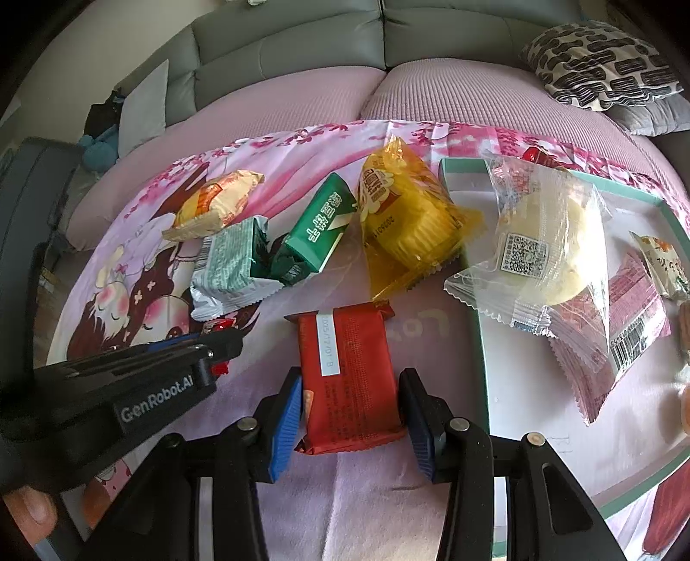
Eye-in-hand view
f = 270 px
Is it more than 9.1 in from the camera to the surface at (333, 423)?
no

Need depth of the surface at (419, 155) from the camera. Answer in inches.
~8.3 in

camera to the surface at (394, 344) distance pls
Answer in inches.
~5.3 in

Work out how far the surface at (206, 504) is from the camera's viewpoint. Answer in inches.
~4.1 in

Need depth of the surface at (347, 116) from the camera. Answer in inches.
~14.6 in

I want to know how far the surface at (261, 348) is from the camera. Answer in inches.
~5.9 in

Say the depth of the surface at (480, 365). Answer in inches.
~3.9 in

